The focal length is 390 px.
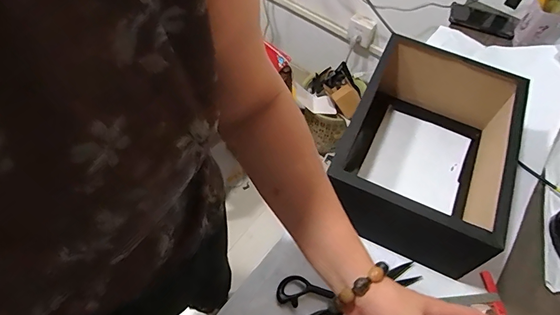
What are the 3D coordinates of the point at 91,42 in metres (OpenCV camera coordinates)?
(-0.090, -0.055, 0.187)

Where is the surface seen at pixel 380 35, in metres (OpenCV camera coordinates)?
(0.363, -0.441, 1.416)

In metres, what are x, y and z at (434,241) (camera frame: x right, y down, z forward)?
(0.236, 0.129, 0.597)

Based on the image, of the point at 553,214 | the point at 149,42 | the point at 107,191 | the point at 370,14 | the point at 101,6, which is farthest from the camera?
the point at 370,14

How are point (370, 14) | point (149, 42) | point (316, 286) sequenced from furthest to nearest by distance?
1. point (370, 14)
2. point (316, 286)
3. point (149, 42)

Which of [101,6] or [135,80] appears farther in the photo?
[135,80]

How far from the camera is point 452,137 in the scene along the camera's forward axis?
82.3 cm

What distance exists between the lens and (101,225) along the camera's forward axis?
0.257m

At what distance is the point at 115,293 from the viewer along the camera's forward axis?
1.188ft

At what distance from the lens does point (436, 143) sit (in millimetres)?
822

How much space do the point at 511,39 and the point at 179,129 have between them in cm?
106.5

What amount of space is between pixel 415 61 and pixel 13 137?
74.0cm

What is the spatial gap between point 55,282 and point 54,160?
0.370ft

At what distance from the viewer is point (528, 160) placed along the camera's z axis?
81.5cm

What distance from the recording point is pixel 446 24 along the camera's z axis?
104.8 cm

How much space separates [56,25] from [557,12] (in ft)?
3.516

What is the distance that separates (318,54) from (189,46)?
4.920ft

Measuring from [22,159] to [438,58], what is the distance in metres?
0.729

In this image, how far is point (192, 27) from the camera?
22.3cm

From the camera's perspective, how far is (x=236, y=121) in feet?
1.335

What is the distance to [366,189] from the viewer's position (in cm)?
58.1

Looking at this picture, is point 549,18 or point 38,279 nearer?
point 38,279

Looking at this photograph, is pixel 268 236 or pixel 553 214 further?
pixel 268 236
